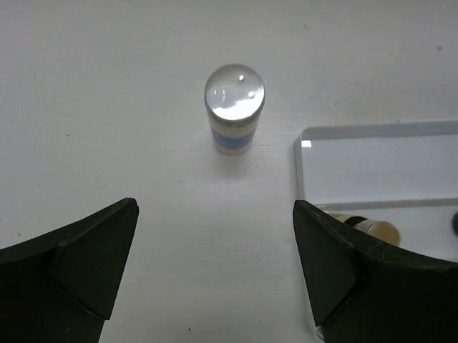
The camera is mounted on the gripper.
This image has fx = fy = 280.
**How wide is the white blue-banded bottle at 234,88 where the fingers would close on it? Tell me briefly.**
Looks like 51 mm.

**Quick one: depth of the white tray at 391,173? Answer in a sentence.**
That's 392 mm.

